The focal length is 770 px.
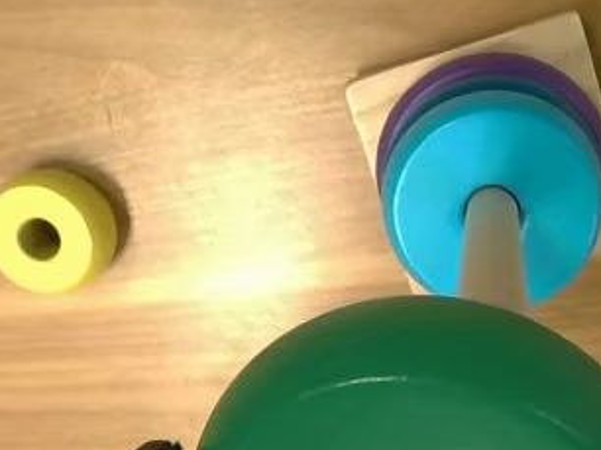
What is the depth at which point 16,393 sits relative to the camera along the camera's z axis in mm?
359

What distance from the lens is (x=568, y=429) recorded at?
3.00 inches

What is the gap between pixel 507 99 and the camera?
20.4 centimetres

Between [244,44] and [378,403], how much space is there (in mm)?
228

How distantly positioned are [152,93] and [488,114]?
5.83 inches

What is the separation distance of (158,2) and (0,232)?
10.6cm

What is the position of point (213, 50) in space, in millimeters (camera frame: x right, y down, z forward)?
(-31, -65, 292)

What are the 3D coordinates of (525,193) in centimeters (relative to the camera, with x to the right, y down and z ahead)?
(6.2, -0.9, 20.4)

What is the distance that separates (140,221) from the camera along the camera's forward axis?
320mm

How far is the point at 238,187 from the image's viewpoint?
30.7 centimetres

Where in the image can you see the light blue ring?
[446,173]

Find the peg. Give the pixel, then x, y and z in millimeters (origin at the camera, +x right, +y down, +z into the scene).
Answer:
(493,258), at (43, 7, 165)

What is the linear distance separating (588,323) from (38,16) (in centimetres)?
24.2

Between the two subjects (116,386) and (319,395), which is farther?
(116,386)

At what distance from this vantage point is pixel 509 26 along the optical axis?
0.870ft

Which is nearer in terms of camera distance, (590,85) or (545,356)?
(545,356)

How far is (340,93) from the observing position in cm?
28.6

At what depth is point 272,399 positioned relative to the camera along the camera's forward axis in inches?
3.32

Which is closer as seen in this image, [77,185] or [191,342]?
[77,185]
